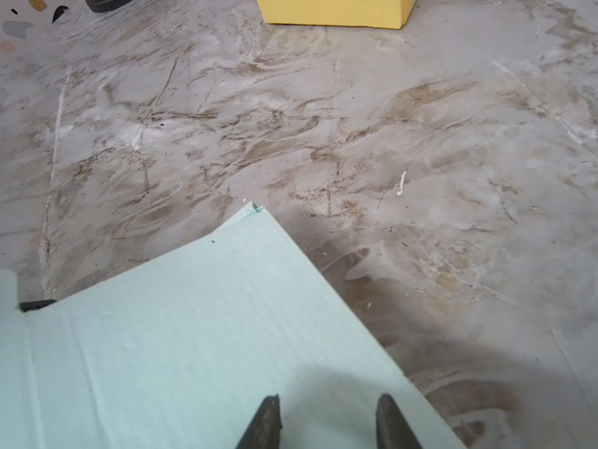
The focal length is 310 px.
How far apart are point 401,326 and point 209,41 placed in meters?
0.344

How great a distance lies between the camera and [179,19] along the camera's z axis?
405 mm

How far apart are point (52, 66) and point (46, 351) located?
466mm

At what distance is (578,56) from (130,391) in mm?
306

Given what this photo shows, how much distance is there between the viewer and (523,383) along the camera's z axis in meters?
0.124

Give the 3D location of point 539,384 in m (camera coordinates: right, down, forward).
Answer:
(0.104, 0.065, 0.122)

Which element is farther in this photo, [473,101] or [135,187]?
[135,187]

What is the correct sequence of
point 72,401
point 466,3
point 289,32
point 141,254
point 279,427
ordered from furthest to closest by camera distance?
1. point 289,32
2. point 466,3
3. point 141,254
4. point 72,401
5. point 279,427

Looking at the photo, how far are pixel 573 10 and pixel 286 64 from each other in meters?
0.227

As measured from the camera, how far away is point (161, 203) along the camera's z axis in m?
0.254

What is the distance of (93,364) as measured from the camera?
0.121 meters

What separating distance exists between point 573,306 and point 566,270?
17 millimetres

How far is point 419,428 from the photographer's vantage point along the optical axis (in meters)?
0.092

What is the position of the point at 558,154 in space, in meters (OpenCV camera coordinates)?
(0.151, -0.038, 0.167)

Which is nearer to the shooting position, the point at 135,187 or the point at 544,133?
the point at 544,133

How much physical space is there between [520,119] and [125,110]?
0.355 meters

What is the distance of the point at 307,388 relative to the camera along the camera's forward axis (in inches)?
4.21

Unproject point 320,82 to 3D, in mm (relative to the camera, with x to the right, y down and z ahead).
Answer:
(20, -112, 265)

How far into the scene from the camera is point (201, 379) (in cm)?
11.4

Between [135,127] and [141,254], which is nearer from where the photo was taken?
[141,254]

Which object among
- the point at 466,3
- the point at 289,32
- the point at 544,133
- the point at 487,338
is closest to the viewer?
the point at 487,338

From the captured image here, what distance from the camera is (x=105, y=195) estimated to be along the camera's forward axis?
28.1cm

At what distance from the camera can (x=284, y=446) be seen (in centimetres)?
9.8
